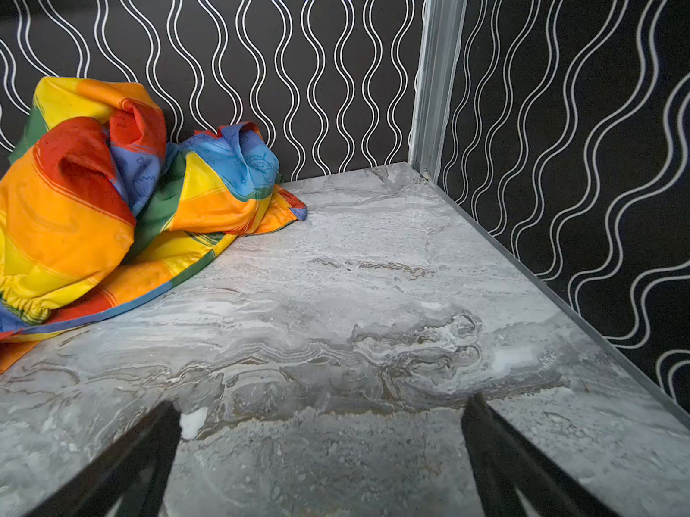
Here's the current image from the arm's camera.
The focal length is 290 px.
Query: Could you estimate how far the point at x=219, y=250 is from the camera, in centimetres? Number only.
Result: 30.9
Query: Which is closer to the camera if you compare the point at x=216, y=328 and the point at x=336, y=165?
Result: point at x=216, y=328
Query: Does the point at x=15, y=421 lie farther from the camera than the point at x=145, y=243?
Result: No
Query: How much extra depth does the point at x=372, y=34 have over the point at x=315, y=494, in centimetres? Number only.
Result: 23.1
